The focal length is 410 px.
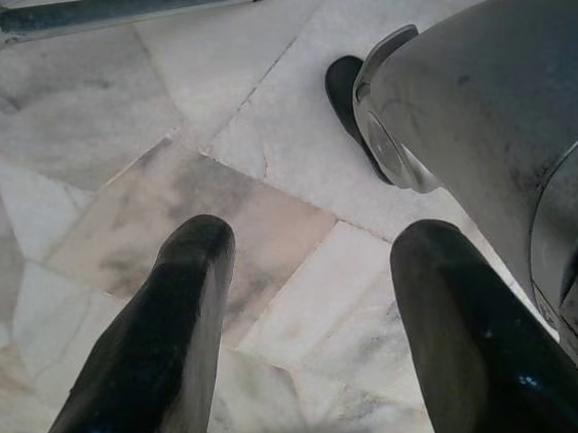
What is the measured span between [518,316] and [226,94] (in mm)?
554

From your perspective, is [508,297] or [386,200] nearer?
[508,297]

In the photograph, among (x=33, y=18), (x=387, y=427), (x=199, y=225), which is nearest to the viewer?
(x=199, y=225)

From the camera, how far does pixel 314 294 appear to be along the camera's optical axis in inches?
26.05

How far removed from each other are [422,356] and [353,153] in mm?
525

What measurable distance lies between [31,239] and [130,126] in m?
0.26

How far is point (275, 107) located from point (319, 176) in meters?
0.12

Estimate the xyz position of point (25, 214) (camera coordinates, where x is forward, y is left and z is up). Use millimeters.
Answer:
(632, 411, 2)

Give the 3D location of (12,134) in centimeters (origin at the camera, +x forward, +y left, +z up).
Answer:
(59.1, 40.2, 11.9)

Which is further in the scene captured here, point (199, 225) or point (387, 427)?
point (387, 427)

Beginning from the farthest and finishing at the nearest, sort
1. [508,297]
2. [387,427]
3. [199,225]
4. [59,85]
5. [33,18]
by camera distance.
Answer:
[387,427] → [59,85] → [33,18] → [199,225] → [508,297]

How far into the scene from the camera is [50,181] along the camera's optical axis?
61.3 centimetres

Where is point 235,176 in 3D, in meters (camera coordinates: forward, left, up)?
(0.607, 0.078, 0.058)

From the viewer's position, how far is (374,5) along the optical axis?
0.54m

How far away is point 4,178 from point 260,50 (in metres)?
0.43

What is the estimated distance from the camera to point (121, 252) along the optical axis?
0.65 metres

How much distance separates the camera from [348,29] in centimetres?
54.7

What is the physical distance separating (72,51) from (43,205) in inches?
9.24

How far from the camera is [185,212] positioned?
625mm

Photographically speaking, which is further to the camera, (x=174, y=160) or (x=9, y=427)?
(x=9, y=427)

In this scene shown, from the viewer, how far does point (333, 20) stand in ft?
1.78

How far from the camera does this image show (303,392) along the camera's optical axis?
73.0 cm

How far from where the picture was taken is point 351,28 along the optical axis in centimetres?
54.7
